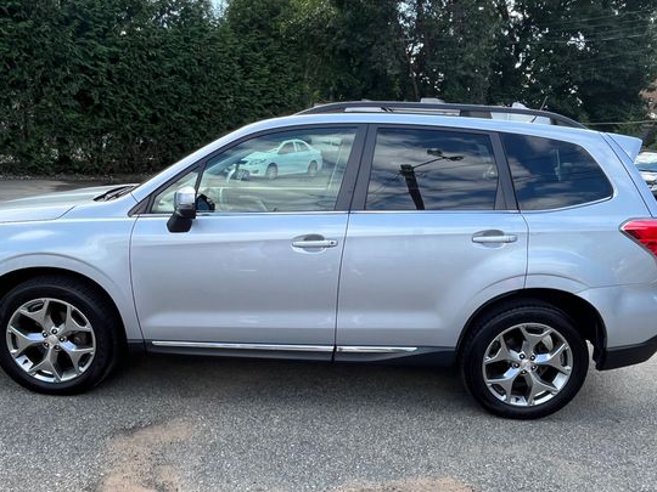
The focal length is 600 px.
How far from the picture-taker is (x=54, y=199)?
13.7ft

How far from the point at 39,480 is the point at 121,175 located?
16.0m

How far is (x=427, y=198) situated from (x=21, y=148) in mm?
14392

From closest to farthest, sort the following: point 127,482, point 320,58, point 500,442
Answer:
point 127,482 < point 500,442 < point 320,58

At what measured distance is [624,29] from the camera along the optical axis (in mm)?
26967

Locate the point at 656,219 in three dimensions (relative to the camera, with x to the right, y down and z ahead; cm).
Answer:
(195, -16, 367)

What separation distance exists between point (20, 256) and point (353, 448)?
229 cm

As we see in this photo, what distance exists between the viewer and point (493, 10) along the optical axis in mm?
21501

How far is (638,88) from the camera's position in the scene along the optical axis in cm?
2813

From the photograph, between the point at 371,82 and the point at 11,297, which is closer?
the point at 11,297

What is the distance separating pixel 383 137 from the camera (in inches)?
148

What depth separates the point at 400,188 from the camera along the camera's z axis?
3.71 m

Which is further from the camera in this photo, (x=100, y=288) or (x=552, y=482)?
(x=100, y=288)

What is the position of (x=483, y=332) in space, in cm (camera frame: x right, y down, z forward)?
(93, 52, 363)

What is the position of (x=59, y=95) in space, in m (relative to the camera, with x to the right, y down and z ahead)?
(-6.98, -3.90, 15.50)

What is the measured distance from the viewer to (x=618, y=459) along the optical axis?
3.37 meters

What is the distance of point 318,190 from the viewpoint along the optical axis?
12.1ft

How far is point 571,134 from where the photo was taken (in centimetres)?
381

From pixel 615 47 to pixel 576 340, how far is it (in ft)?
88.6

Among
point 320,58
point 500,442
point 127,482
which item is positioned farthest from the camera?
point 320,58

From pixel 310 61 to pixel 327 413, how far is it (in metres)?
20.3

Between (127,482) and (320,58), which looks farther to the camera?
(320,58)

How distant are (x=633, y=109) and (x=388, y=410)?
2984 centimetres
